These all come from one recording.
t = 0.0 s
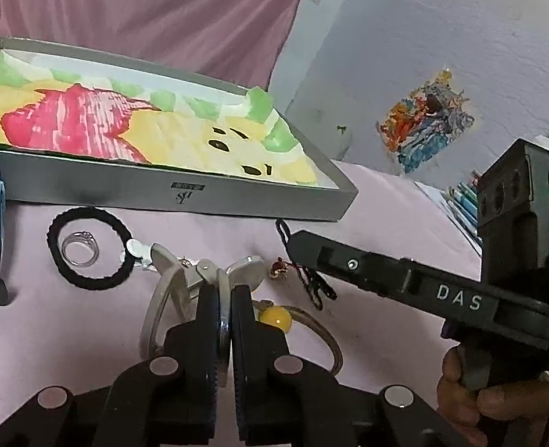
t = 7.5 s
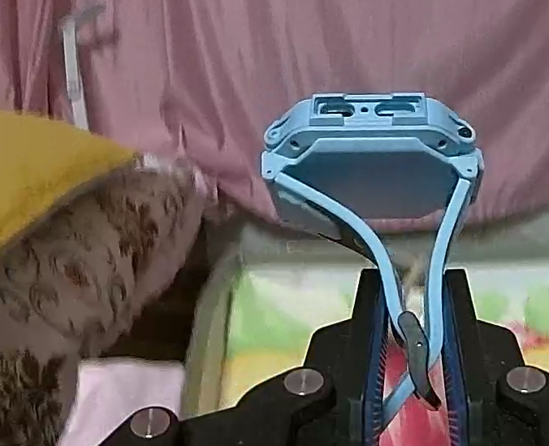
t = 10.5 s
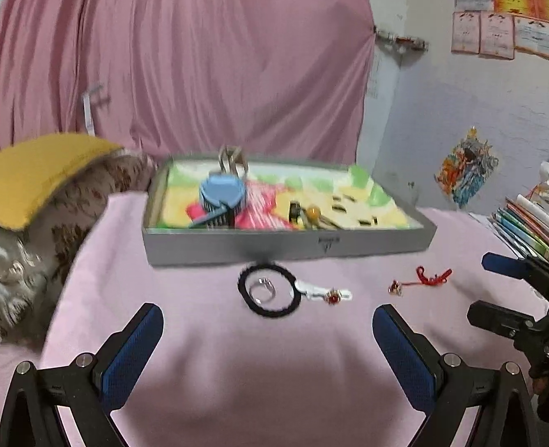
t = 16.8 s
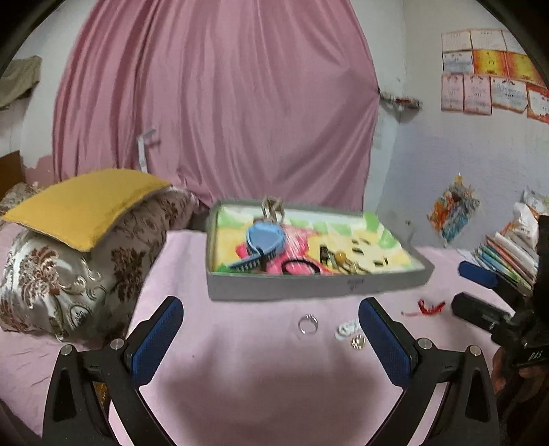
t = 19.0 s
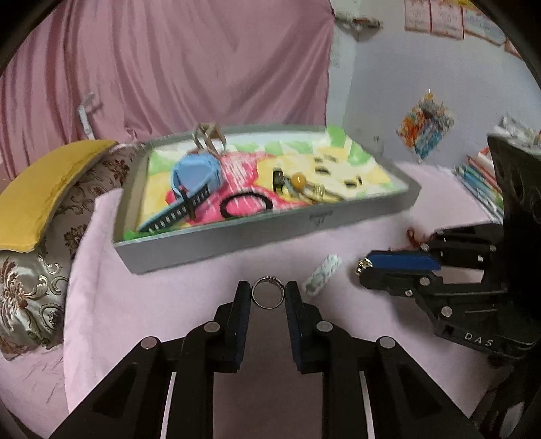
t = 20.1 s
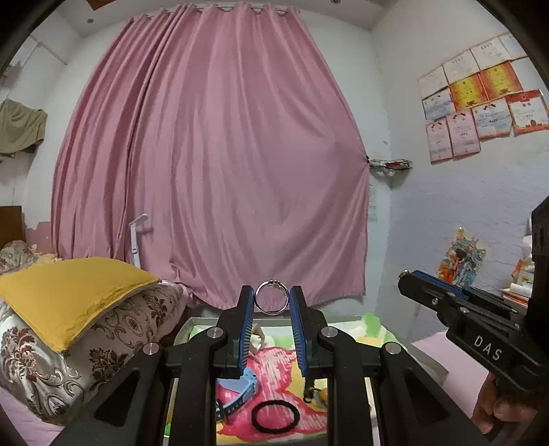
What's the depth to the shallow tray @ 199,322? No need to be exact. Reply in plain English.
It's 33 cm away.

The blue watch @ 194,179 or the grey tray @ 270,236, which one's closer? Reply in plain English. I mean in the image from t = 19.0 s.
Going with the grey tray.

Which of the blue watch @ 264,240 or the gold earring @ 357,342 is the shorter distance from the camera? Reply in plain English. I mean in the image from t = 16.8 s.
The gold earring.

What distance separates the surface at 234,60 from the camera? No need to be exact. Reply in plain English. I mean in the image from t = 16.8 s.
I'd estimate 93 cm.

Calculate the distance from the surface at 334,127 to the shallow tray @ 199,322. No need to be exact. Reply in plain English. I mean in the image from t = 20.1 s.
roughly 138 cm

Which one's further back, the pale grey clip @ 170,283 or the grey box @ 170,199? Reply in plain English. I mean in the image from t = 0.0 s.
The grey box, I'd say.

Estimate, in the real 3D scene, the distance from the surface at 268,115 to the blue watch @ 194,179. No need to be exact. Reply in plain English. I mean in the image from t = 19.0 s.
My estimate is 119 cm.

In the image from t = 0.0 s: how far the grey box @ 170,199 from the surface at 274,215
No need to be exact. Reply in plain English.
Best guess: 10 cm.

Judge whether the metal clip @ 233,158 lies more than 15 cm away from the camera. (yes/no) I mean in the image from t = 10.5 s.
Yes

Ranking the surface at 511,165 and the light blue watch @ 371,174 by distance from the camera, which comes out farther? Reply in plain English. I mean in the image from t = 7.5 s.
The surface at 511,165 lies farther out.

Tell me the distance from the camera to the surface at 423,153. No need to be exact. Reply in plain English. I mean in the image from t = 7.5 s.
Estimated at 11 cm.

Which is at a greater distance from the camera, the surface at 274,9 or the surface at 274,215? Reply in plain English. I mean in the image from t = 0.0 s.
The surface at 274,9 is deeper.

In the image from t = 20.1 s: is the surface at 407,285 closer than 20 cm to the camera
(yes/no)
Yes

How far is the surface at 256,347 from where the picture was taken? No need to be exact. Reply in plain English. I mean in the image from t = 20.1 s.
Around 31 cm.

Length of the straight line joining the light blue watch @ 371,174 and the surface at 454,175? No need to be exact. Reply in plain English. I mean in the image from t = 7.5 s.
That's roughly 2 cm.

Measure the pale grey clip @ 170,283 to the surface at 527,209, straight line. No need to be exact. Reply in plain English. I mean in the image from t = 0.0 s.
Estimated: 17 cm.

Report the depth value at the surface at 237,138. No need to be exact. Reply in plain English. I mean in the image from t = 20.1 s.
120 cm.

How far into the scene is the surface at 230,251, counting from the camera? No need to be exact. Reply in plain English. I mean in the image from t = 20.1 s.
Roughly 128 cm.

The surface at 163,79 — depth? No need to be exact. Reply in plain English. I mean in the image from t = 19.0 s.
81 cm or so.

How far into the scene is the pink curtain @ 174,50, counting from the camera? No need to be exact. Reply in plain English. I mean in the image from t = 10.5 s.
That's 98 cm.

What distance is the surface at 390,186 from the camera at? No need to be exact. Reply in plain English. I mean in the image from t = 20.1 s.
Close to 139 cm.

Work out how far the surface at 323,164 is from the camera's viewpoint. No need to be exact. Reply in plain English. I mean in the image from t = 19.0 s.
30 cm from the camera.

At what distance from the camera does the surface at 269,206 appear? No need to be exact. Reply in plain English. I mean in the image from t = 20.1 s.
128 cm, roughly.

